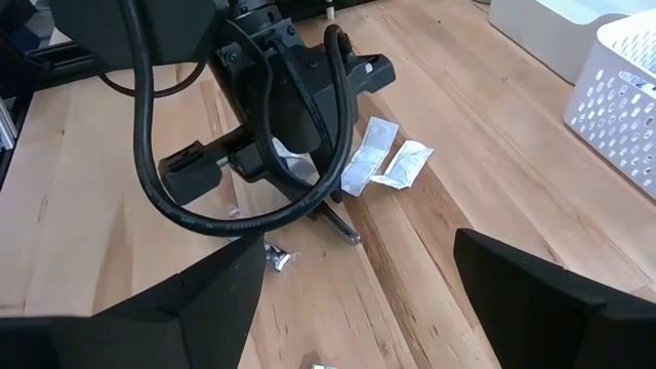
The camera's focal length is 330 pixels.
How much does the wrist need to advance for the fingertips to be even with the white perforated basket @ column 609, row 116? The white perforated basket: 17.6 cm.
How far sideways must you move the gripper to be aligned with the white perforated basket? It's 21.2 cm right.
